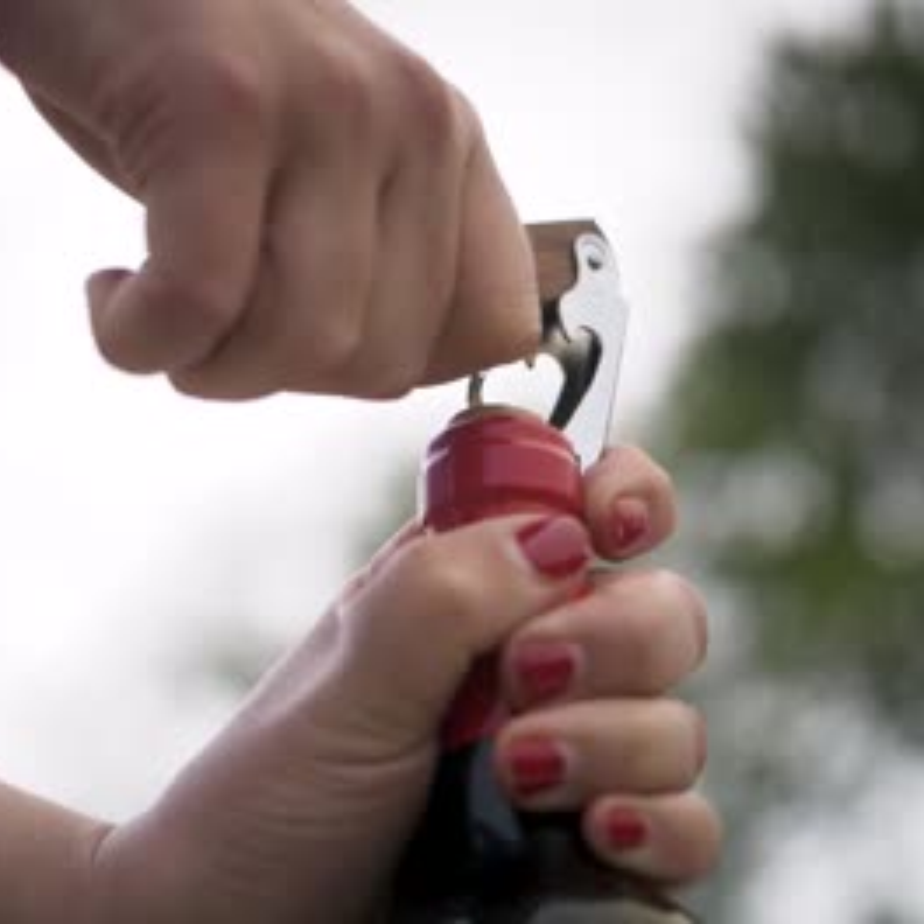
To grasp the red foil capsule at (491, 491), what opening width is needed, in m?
0.028 meters
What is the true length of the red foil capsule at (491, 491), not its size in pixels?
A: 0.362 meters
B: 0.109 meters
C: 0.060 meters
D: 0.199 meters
C: 0.060 meters
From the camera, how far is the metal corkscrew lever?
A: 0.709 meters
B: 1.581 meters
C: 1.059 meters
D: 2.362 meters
A: 0.709 meters
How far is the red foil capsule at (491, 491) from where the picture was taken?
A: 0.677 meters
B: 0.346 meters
A: 0.677 meters
